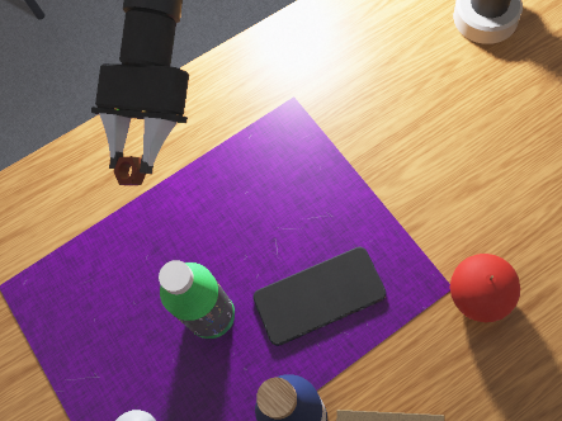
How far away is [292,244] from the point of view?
79.8 cm

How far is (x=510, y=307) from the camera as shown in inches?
27.17

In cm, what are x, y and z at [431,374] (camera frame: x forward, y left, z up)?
(72.3, -16.9, -18.4)

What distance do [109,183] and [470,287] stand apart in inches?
18.45

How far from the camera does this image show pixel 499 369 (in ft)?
2.351

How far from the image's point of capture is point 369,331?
0.748 m

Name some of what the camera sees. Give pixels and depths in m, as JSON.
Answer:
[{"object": "bottle", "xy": [196, 298], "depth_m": 0.648}, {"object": "nut", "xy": [123, 171], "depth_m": 0.622}]

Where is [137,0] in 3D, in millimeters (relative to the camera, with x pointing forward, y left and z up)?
(589, 126, 186)

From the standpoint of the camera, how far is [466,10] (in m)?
0.858

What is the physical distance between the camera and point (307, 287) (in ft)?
2.517

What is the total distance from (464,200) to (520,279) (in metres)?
0.116

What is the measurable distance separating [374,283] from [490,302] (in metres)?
0.137

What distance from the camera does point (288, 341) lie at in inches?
29.57

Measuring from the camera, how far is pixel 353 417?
2.180 feet
